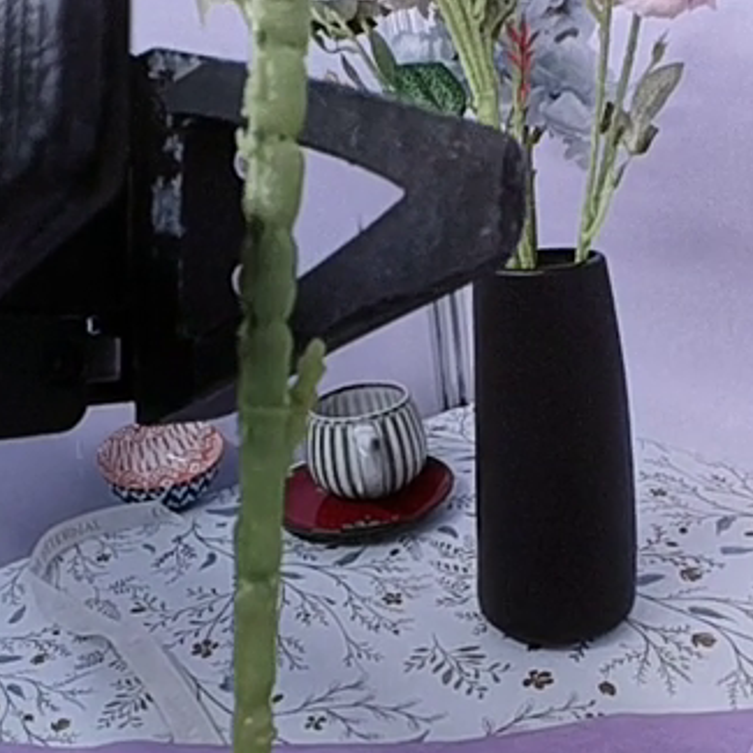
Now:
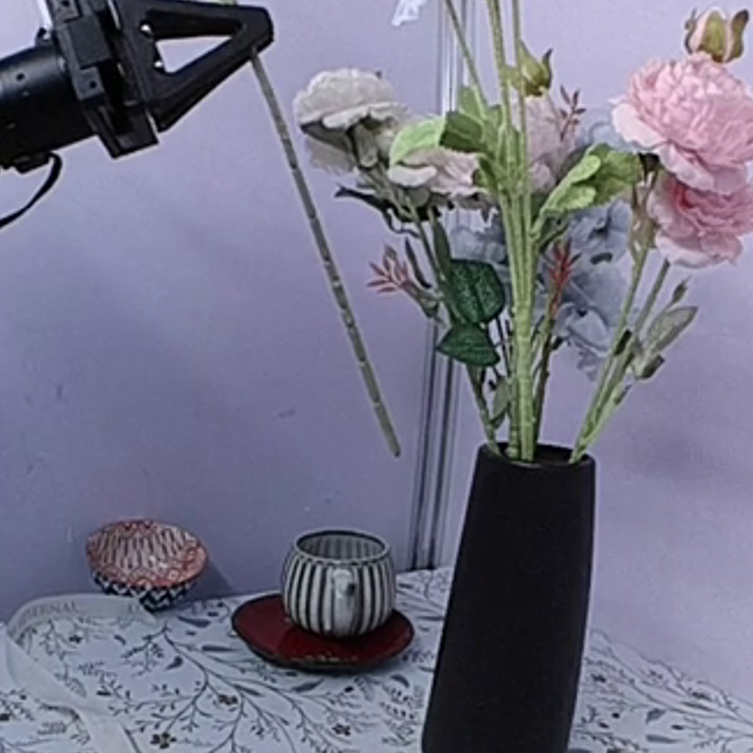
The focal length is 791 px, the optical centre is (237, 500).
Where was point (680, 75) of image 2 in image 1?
out of view
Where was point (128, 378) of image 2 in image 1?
hidden
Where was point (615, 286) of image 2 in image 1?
[587, 62]
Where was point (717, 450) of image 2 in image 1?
[739, 227]
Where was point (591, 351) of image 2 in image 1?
[576, 136]
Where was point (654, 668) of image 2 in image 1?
[716, 472]
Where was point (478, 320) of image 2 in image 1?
hidden
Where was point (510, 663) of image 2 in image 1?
[555, 497]
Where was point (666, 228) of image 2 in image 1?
out of view
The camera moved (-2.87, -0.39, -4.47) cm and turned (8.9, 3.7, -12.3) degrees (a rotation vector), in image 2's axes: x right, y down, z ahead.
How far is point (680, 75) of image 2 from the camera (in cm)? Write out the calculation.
Match in image 1: out of view, so can't triangulate
Depth by eye: about 27.1 cm
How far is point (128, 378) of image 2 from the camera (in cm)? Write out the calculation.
Match in image 1: hidden, so can't triangulate
Depth by eye: about 75.7 cm
